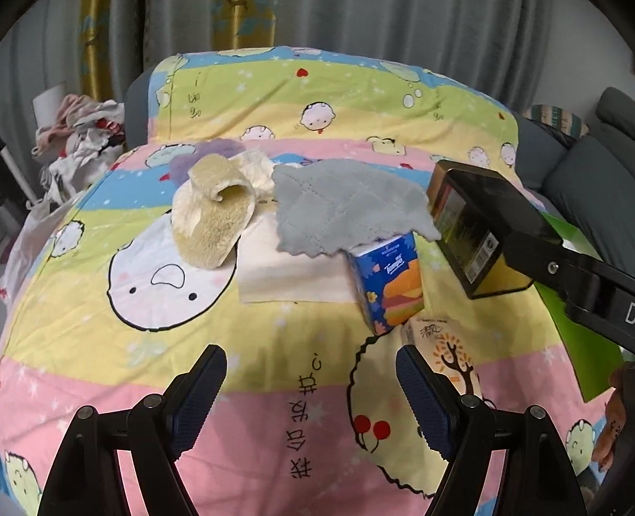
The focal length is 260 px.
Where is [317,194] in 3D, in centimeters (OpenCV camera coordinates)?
(0.0, -4.9, 19.9)

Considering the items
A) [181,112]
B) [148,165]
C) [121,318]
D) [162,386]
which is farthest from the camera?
[181,112]

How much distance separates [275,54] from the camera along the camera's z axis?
451 mm

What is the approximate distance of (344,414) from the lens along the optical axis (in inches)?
6.07

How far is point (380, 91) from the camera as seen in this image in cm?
49.2

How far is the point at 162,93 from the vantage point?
0.40m

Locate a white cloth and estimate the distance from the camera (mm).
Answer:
(289, 275), 196 mm

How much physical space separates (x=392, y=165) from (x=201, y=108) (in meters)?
0.41

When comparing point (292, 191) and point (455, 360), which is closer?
point (455, 360)

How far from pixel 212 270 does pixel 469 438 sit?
0.778 feet

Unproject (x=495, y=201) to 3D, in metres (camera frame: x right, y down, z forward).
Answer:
(0.182, -0.062, 0.218)

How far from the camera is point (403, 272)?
186mm

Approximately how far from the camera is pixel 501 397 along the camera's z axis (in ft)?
0.53

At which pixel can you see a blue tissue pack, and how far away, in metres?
(388, 284), 0.184 metres

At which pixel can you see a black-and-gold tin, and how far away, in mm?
[472, 229], 230 mm

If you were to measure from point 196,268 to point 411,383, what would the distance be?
0.22m

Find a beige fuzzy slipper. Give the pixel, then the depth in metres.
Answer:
[212, 212], 0.184 metres

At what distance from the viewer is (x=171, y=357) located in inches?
6.64

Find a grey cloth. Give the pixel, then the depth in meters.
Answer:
(349, 208), 0.197 meters

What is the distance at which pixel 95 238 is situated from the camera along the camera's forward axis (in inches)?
9.43

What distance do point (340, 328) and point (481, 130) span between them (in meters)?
0.66
